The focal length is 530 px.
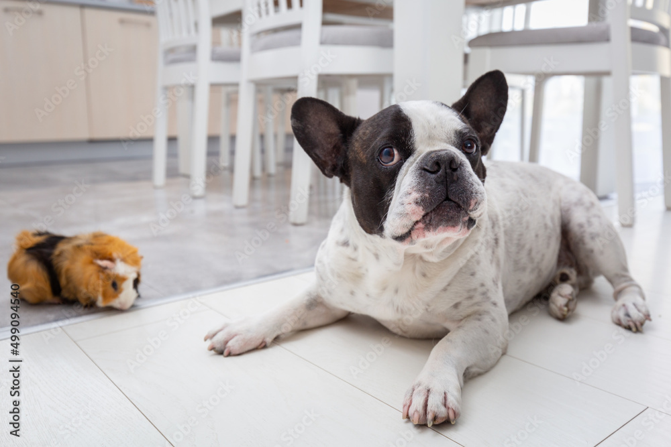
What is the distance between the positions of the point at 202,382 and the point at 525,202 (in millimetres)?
1049

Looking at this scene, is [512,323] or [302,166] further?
[302,166]

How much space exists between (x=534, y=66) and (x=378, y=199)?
5.80 ft

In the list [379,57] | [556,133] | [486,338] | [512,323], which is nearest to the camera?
[486,338]

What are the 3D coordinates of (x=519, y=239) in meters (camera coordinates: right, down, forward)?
(0.53, 0.05, 1.53)

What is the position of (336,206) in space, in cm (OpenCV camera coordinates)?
(1, -11, 342)

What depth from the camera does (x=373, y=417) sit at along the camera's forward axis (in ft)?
3.45

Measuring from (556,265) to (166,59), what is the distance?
3.29 meters

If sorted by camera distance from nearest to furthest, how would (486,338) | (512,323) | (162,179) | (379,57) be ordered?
(486,338) < (512,323) < (379,57) < (162,179)

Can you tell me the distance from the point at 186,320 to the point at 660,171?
470cm

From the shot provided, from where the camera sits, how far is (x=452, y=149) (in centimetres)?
117

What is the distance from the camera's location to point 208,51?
3549 millimetres

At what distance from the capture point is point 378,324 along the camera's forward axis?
5.05 ft

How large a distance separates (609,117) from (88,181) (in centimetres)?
388

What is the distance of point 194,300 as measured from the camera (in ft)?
5.65

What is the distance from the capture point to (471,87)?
53.9 inches

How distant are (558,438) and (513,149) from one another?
5.55 metres

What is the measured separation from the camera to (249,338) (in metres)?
1.35

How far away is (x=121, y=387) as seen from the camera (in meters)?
1.16

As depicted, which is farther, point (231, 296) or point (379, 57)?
point (379, 57)

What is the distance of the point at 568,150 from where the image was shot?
5.58 m

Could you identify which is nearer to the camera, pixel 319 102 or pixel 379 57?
pixel 319 102

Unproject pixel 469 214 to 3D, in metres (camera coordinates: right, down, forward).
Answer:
(0.28, -0.02, 1.12)
